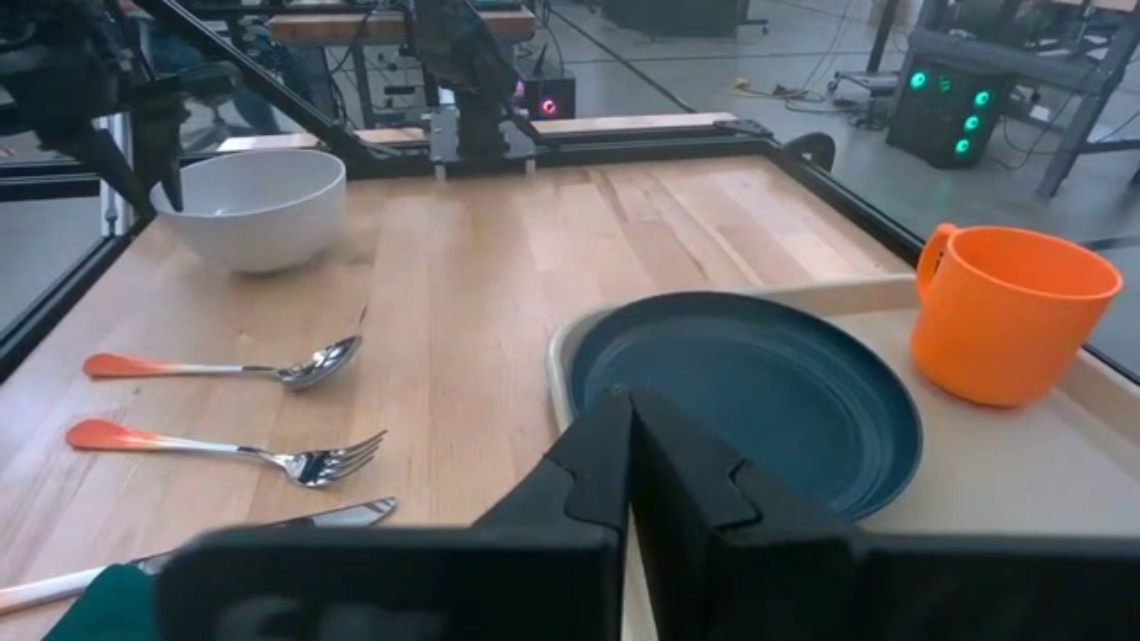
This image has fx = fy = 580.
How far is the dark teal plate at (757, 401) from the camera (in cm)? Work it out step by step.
True size: about 22.3 cm
Endpoints: (558, 331), (922, 443)
Size in the image = sqrt((922 - 558)^2 + (443 - 331)^2) = 381 px
Depth = focal length * true size / size in the image = 580 * 22.3 / 381 = 33.9 cm
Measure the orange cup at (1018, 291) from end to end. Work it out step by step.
True size: about 11.4 cm
Endpoints: (1011, 406), (1023, 230)
Size in the image = sqrt((1023 - 1011)^2 + (406 - 230)^2) = 176 px
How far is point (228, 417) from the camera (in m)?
0.360
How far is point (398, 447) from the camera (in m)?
0.340
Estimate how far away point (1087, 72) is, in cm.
259.7
